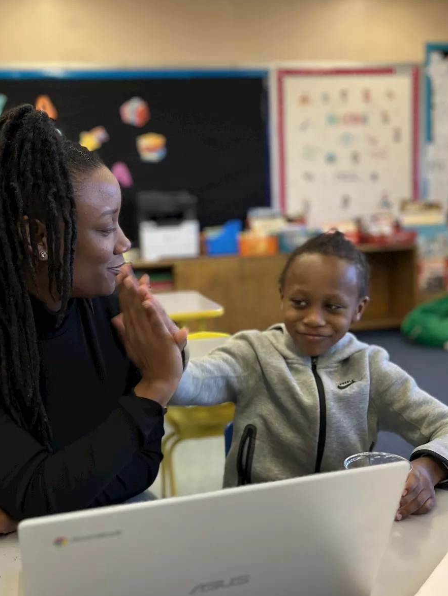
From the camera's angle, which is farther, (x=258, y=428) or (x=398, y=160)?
(x=398, y=160)

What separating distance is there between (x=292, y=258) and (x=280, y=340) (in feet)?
0.60

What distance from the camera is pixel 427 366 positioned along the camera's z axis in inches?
159

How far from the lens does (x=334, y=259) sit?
51.9 inches

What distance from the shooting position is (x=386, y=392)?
1279 mm

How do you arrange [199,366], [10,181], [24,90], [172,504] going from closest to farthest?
1. [172,504]
2. [10,181]
3. [199,366]
4. [24,90]

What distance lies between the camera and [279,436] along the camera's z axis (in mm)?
1323

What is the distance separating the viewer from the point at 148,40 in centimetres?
462

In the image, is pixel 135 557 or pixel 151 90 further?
pixel 151 90

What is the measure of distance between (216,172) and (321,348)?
3696mm

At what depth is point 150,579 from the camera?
58 centimetres

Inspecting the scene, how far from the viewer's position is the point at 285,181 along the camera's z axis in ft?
16.5

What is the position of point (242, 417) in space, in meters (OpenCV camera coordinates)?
(0.04, 0.26, 1.36)

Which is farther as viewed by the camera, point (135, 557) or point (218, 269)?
point (218, 269)

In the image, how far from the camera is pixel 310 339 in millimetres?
1303

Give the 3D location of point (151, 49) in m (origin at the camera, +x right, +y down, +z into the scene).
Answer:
(-0.53, -1.82, 4.64)

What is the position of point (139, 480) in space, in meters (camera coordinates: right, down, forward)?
(-0.14, 0.31, 1.06)

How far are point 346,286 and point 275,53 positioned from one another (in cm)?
398

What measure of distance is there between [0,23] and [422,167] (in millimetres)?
3389

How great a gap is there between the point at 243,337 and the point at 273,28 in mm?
4037

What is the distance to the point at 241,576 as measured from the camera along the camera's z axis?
0.61 metres

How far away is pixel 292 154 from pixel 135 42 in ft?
4.76

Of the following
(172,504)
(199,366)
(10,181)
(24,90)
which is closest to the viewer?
(172,504)
